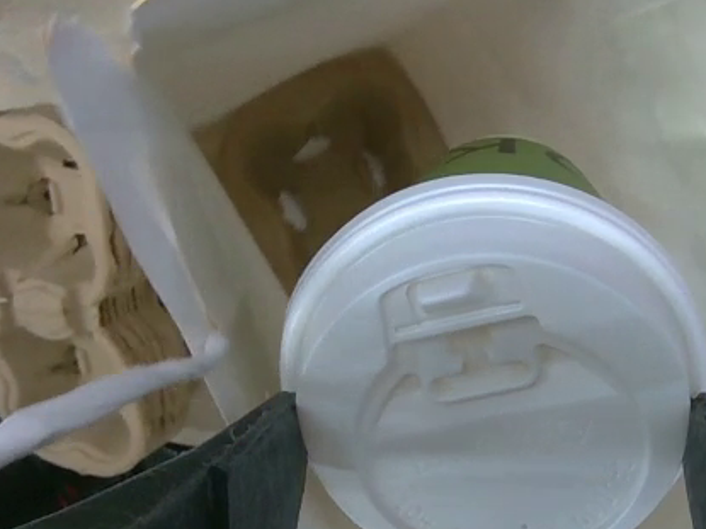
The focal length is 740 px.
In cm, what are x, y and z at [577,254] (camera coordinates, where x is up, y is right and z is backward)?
(0.2, 4.0, -12.7)

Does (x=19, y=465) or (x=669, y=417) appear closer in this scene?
(x=669, y=417)

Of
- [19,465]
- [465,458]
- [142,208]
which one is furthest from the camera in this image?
[19,465]

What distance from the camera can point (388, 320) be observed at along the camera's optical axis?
0.137 m

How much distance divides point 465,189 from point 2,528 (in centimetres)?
55.4

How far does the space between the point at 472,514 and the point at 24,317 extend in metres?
0.382

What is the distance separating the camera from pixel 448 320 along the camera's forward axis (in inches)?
5.27

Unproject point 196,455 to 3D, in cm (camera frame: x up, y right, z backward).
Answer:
(-2.8, -2.2, -11.2)

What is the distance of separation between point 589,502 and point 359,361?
0.056 meters

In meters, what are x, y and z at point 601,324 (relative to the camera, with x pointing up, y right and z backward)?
(-0.011, 0.045, -0.128)

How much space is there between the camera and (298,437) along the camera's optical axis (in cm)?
13.9

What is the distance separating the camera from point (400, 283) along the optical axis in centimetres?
13.3

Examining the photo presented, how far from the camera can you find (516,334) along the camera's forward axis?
0.435 feet

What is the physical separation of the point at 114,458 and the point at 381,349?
0.388m

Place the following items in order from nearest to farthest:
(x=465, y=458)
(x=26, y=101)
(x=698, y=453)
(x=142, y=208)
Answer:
(x=698, y=453), (x=465, y=458), (x=142, y=208), (x=26, y=101)

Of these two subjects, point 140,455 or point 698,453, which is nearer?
point 698,453

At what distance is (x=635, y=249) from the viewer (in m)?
0.129

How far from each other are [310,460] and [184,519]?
0.062 meters

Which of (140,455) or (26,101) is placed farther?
(26,101)

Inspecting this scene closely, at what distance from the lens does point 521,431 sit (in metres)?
0.141

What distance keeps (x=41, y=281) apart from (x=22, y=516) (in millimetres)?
226

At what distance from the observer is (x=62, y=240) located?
492mm

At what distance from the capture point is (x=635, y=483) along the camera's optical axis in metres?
0.139
